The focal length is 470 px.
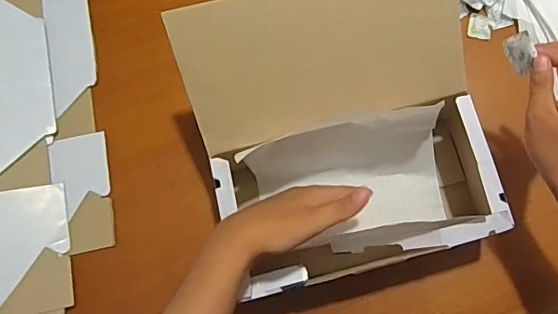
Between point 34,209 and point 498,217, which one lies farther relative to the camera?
point 34,209

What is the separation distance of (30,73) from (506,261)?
2.105 ft

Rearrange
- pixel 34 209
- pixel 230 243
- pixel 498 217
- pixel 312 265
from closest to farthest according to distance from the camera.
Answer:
pixel 230 243
pixel 498 217
pixel 312 265
pixel 34 209

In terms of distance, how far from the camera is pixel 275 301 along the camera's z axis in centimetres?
54.8

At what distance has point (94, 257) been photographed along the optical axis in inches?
22.69

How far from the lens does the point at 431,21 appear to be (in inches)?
17.45

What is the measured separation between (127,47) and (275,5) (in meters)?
0.276

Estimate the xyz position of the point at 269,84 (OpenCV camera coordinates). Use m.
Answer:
(-0.008, -0.072, 0.459)

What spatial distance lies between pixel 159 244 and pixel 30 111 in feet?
0.741

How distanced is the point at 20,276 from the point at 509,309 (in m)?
0.548

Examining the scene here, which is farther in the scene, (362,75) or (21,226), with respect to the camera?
(21,226)

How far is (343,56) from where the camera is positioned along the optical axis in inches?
17.93

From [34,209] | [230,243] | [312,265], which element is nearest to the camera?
[230,243]

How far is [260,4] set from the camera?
42.9 centimetres

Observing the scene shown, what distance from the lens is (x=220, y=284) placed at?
0.373 metres

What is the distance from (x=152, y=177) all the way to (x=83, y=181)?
80 millimetres

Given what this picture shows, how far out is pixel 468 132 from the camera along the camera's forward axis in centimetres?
45.9

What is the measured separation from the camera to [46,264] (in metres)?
0.567

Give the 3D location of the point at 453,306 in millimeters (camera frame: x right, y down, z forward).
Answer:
(201, 172, 524)

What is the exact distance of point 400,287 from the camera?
21.29 inches

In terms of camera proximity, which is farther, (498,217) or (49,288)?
(49,288)

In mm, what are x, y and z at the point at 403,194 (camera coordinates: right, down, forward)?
(151, 45, 551)

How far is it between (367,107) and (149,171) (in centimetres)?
28.5
